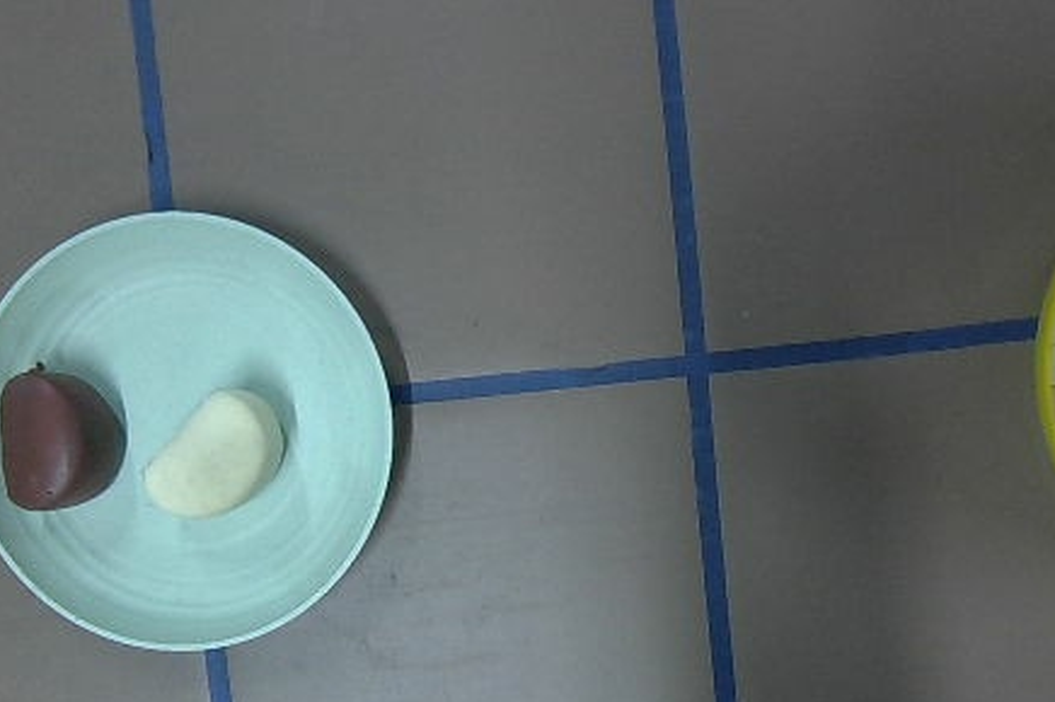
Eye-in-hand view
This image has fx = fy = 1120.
What size is the cream bun near column 216, row 453 along its longest edge, in centimeters? Number only.

6.4

Tell me the distance from the viewpoint to the cream bun near column 216, row 453. Use centimeters. Number only.

49.5

check: width of the cream bun near column 216, row 453 < 5.4 centimeters? Return a boolean.

true

